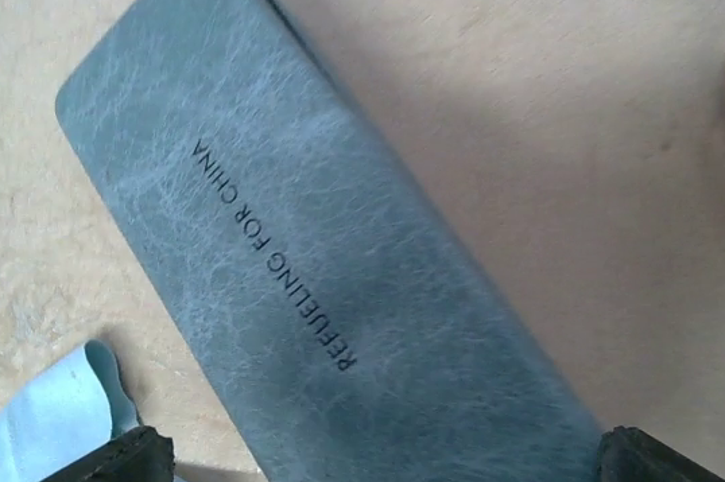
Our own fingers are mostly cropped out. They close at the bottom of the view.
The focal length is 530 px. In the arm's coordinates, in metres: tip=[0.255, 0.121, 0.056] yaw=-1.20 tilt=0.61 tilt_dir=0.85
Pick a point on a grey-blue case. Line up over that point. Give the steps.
Grey-blue case: at (328, 319)
Spot straight below the gripper: (400, 447)
Gap right in the image ≈ -0.016 m
Gap up in the image ≈ 0.025 m
Image right, in the arm's axes = (cos(yaw), sin(yaw)) = (cos(-1.20), sin(-1.20)) = (0.362, -0.932)
Image up, in the arm's axes = (-sin(yaw), cos(yaw)) = (0.932, 0.362)
Move = gap right · image right + gap up · image up = -0.016 · (0.362, -0.932) + 0.025 · (0.932, 0.362) = (0.018, 0.024) m
New position = tip + move = (0.255, 0.121) + (0.018, 0.024) = (0.273, 0.145) m
Length of the move = √(0.018² + 0.024²) = 0.030 m
Lined up already (within 0.02 m)? 0.030 ≥ 0.02, so no
